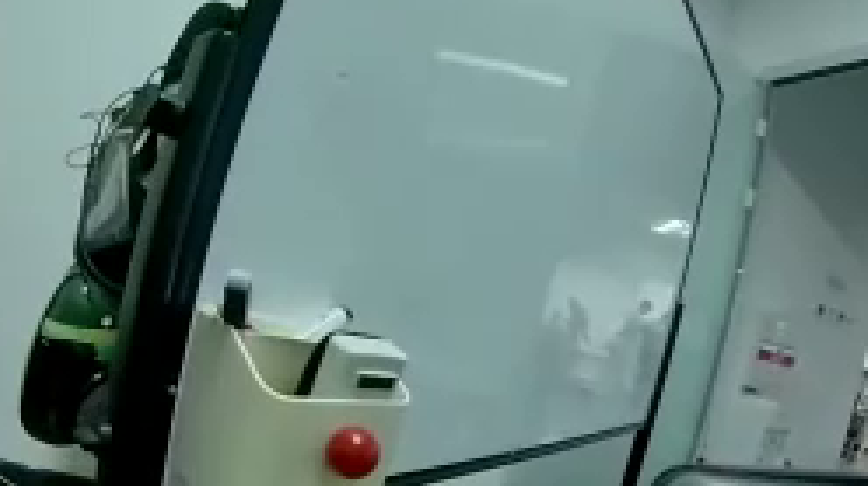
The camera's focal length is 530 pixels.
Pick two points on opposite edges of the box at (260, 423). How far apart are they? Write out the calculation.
Real size ~ 14.3 cm
Opposite edges: (175, 414), (398, 440)
Apparent size = sqrt((398 - 175)**2 + (440 - 414)**2) = 225 px
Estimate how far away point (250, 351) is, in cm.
29.6
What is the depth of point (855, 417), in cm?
239.3
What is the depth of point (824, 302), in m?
2.28
